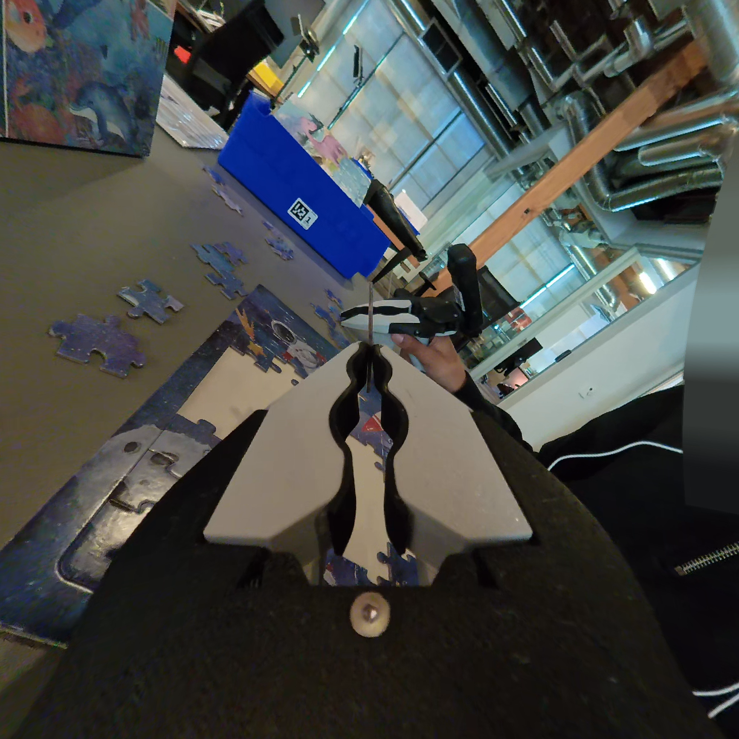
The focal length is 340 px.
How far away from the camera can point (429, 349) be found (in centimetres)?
45.4

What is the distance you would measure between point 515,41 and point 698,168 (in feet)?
7.79

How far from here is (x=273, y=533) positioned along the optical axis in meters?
0.06

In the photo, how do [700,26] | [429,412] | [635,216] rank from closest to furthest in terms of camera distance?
[429,412] → [700,26] → [635,216]

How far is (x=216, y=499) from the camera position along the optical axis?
71 mm

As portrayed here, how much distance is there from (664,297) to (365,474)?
3489mm

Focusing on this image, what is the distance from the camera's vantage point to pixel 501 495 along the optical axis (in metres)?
0.07

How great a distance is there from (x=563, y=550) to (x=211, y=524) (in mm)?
66

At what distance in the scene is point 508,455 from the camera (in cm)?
8.1

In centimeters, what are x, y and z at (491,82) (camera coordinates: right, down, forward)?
(148.8, -344.3, 430.3)

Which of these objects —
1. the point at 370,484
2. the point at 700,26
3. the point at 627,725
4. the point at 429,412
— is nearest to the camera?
the point at 627,725

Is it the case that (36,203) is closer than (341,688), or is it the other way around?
(341,688)

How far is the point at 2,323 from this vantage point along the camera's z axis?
14.4 cm

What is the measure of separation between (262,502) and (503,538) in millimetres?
48

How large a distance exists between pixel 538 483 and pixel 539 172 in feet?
18.37

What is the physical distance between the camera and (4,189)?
0.19 m

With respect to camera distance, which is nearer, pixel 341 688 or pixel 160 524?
pixel 341 688

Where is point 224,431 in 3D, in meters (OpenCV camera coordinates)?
(-0.081, 0.036, 0.191)

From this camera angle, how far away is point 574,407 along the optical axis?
10.025ft

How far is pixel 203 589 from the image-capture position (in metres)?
0.06

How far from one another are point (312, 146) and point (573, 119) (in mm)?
3816

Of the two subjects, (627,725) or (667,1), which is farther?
(667,1)

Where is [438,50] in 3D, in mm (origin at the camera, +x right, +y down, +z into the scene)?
(928, -4261, 4817)
